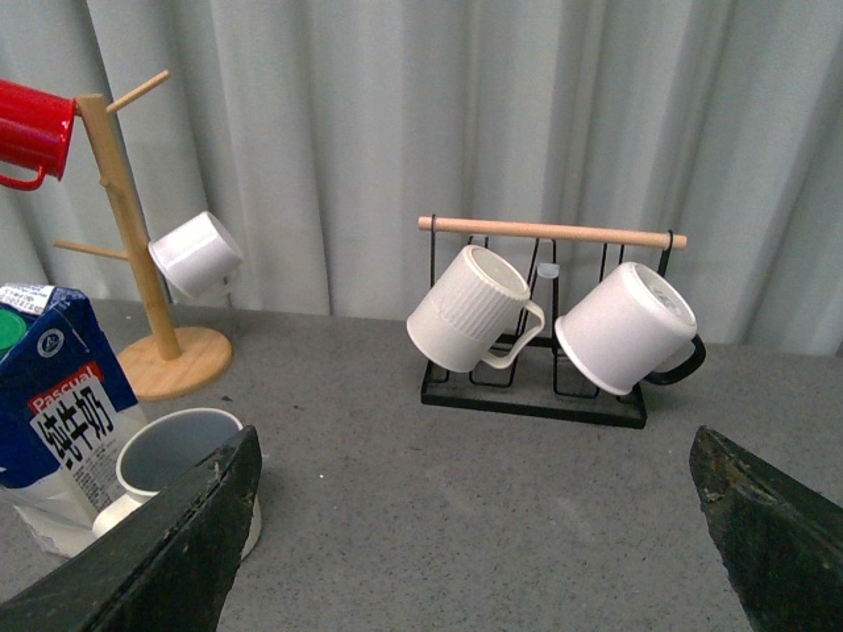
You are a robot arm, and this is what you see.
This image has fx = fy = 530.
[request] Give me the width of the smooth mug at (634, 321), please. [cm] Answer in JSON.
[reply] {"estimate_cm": 10.8}
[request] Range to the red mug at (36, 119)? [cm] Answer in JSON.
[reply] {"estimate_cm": 41.9}
